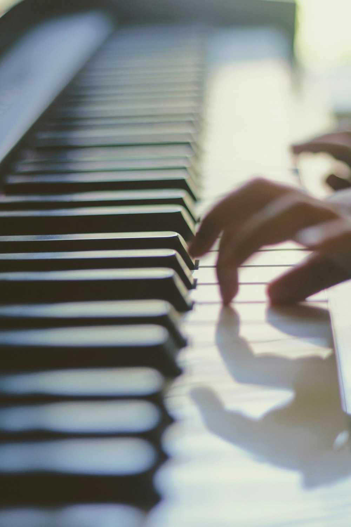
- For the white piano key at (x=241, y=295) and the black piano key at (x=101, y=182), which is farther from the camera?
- The black piano key.
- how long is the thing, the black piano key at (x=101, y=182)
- 8.7 centimetres.
